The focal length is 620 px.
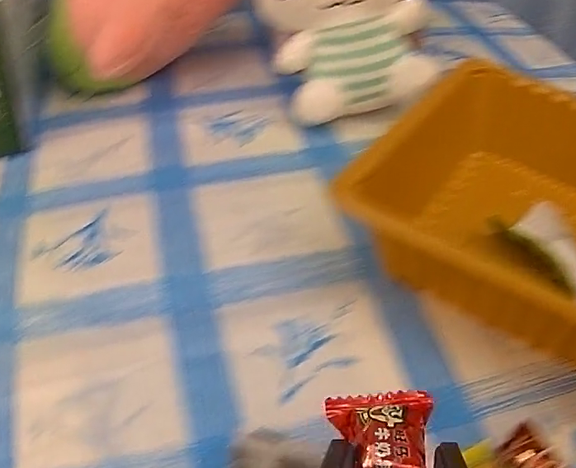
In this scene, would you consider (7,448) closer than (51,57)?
Yes

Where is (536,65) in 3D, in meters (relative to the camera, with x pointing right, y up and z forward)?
(0.254, 0.184, 0.596)

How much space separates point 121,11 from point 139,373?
297 mm

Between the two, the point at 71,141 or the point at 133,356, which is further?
the point at 71,141

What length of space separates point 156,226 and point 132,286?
0.054m

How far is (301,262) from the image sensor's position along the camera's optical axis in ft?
1.223

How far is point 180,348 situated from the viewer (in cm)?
32.5

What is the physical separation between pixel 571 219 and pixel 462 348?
150 millimetres

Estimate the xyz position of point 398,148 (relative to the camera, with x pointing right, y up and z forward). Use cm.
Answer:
(6.4, 5.1, 35.7)

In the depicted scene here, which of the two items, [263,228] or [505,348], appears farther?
[263,228]

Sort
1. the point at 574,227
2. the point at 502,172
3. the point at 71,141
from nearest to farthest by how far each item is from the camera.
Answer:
the point at 574,227 < the point at 502,172 < the point at 71,141

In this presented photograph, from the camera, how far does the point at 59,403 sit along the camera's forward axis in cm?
29.9

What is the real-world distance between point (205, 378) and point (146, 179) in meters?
0.176

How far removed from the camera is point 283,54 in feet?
1.538

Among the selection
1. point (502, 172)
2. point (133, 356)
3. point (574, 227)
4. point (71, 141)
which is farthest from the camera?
point (71, 141)

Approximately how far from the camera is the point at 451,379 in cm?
31.0

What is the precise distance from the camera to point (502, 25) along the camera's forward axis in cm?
68.2

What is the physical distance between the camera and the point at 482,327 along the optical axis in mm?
336

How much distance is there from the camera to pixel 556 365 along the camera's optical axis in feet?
1.032

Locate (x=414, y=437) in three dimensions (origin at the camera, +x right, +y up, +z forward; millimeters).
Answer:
(31, -51, 145)

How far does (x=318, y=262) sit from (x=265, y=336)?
6.4cm

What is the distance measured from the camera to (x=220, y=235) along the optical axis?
390 millimetres

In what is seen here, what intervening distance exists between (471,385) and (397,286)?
78mm
